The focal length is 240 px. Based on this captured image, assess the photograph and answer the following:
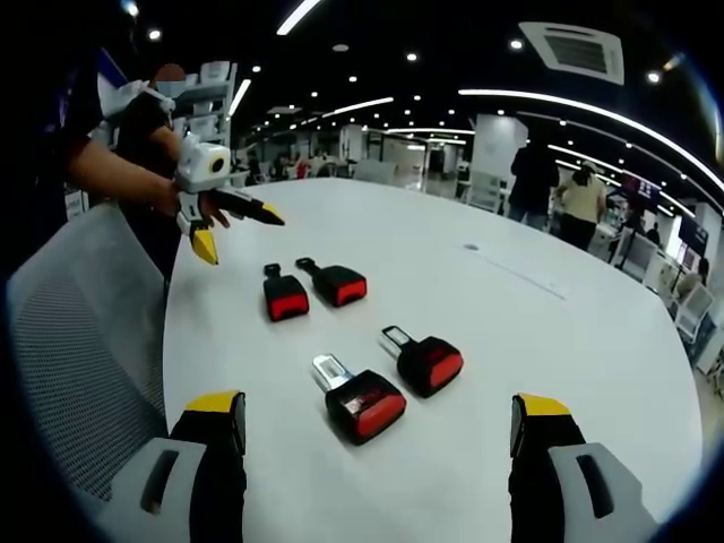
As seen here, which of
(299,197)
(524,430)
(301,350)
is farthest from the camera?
(299,197)

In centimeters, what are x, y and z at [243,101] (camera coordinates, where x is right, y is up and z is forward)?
(-292.2, 420.0, 385.4)

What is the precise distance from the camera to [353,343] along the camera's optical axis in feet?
0.825

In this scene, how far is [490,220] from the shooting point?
2.808 feet

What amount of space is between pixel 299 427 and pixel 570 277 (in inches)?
25.20

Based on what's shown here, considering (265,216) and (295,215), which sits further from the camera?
(295,215)

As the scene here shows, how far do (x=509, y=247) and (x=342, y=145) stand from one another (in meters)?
6.097

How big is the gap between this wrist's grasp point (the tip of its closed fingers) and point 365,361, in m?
0.107

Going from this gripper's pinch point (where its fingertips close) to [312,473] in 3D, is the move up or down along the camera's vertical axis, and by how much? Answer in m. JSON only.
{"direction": "down", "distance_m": 0.075}

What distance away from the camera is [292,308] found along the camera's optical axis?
0.273 metres

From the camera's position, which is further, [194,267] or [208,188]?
[194,267]

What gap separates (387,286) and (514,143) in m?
5.431

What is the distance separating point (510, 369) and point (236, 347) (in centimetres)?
30.1

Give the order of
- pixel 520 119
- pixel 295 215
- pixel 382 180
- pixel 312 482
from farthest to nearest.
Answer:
pixel 520 119, pixel 382 180, pixel 295 215, pixel 312 482

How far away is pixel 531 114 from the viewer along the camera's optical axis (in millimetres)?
3182

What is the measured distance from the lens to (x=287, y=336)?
25.2 centimetres

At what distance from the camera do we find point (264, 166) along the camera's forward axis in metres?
4.880

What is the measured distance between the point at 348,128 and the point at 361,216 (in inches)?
241.75

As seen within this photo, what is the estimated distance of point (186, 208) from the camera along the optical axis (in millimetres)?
241

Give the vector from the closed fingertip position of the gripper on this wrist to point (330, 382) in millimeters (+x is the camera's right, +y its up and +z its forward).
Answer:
(-38, -29, 74)

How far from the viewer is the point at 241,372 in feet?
0.654

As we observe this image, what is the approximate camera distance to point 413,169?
17.863ft

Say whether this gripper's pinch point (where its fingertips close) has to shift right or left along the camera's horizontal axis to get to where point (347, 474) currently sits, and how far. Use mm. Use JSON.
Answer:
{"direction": "left", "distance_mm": 19}

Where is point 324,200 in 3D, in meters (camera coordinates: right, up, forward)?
(-0.179, 0.321, 0.913)

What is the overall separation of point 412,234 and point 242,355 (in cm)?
48.1

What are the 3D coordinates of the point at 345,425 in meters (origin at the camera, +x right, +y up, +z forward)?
(-0.017, -0.105, 0.152)

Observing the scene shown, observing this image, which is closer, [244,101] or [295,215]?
[295,215]
